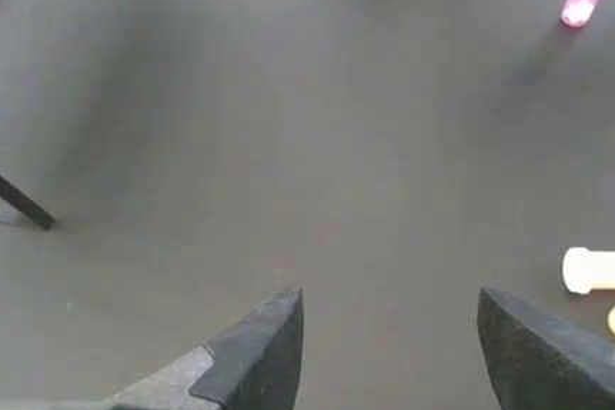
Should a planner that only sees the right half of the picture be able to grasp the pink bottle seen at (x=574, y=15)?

Yes.

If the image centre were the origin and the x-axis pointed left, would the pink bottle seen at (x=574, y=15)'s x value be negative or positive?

Negative.

